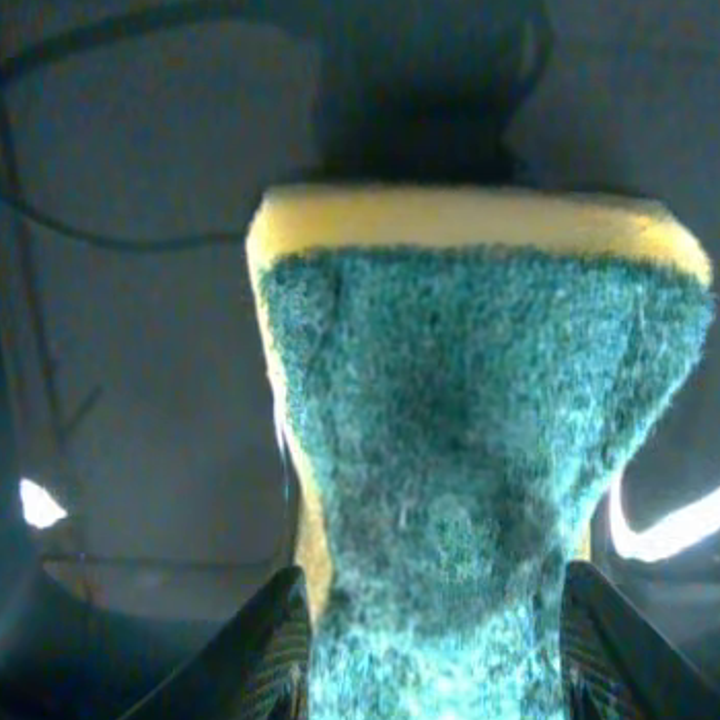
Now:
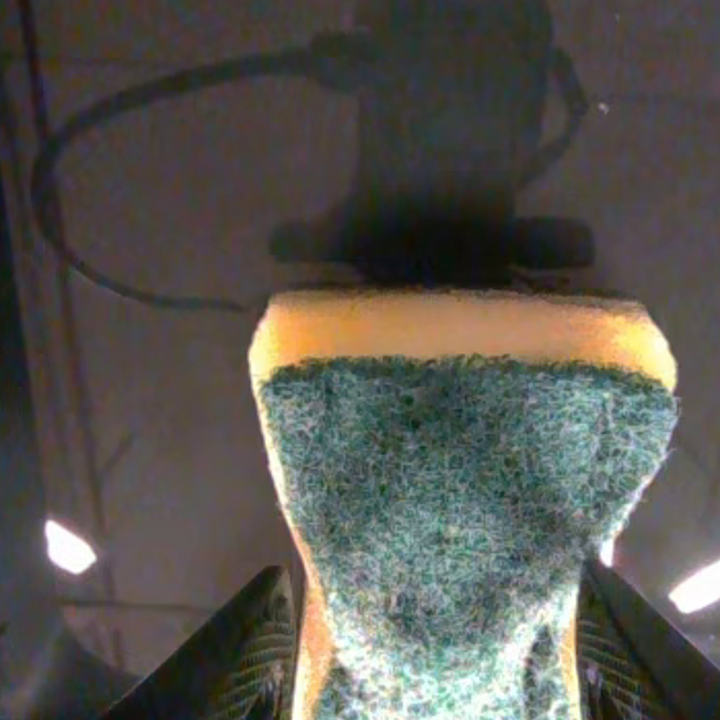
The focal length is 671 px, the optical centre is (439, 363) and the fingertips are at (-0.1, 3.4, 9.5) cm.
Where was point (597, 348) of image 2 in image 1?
[627, 240]
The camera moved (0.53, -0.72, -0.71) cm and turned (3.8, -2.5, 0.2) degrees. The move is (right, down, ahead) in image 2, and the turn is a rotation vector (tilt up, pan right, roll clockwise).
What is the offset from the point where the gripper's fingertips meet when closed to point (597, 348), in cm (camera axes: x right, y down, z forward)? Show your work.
Match in image 1: (627, 240)
Lens distortion: small
With the camera's turn undone = (627, 240) rotated by (-3.8, 2.5, -0.2) degrees = (657, 283)
Parallax in y = 283 − 348 = -65 px
Pixels from centre = 283 − 363 = -80 px
Depth = (focal length × move down − pixels from centre × move ahead) / parallax = (671 × (-0.72) − (-80) × (-0.71)) / (-65) = (-483.12 − 56.8) / (-65) = -539.92 / (-65) = 8.3 cm
Right of the camera = (x − centre x) × depth / focal length = (597 − 439) × 8.3 / 671 = 2.0 cm
Down from the camera = (y − centre y) × depth / focal length = (348 − 363) × 8.3 / 671 = -0.2 cm
Offset = (right, down, depth) − fingertips = (2.0, -0.2, 8.3) − (-0.1, 3.4, 9.5) = (2.1, -3.6, -1.2) cm
Between the fingers? no
